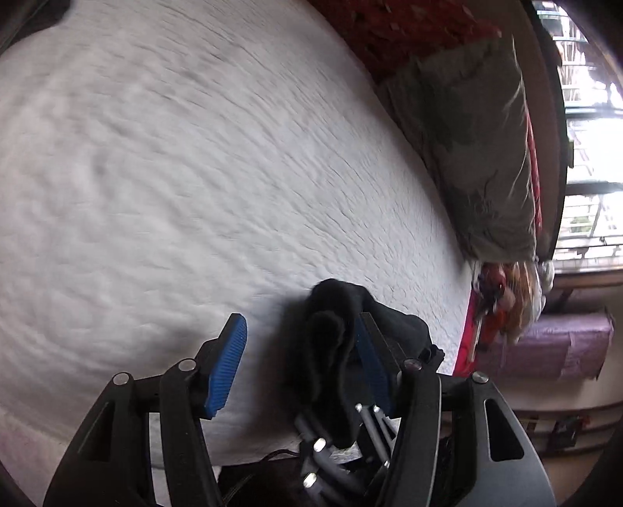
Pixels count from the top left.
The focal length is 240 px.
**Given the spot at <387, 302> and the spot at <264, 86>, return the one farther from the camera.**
The spot at <387, 302> is further away.

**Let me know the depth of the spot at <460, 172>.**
0.394 m from the camera.

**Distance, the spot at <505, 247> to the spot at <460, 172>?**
The distance is about 0.295 m.

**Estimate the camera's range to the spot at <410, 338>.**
0.230 m, roughly.

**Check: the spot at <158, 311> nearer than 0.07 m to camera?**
no

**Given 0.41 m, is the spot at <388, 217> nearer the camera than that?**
yes

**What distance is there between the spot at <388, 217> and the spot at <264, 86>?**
Roughly 0.204 m.

